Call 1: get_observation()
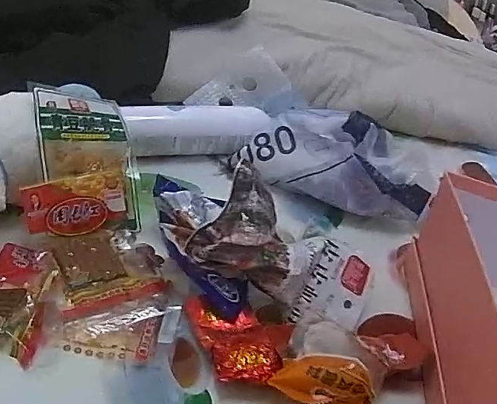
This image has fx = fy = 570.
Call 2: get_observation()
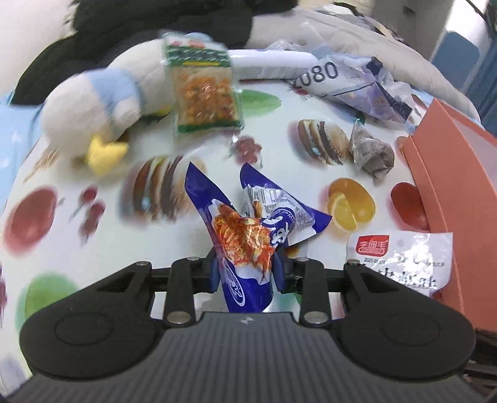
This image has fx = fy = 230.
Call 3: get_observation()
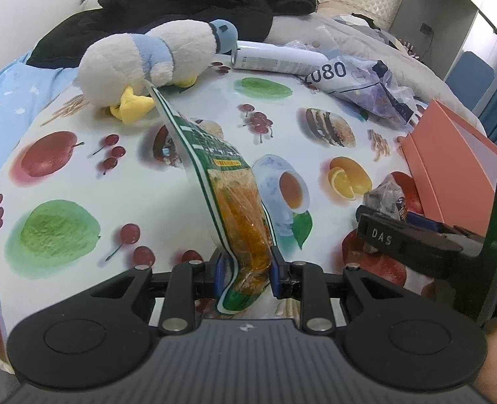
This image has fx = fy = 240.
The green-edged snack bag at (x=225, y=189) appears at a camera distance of 11.6 cm.
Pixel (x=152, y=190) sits 23.1 cm from the camera.
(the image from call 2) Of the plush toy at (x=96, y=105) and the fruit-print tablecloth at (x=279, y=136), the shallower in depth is the plush toy.
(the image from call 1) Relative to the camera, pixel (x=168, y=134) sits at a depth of 65.3 cm.
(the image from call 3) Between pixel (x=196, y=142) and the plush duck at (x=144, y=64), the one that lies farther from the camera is the plush duck at (x=144, y=64).
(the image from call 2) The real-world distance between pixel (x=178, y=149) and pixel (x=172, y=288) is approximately 23.0 cm.
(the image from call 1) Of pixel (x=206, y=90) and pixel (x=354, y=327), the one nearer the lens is pixel (x=354, y=327).
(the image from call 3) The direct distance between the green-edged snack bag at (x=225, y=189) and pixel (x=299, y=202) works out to 15.9 cm.
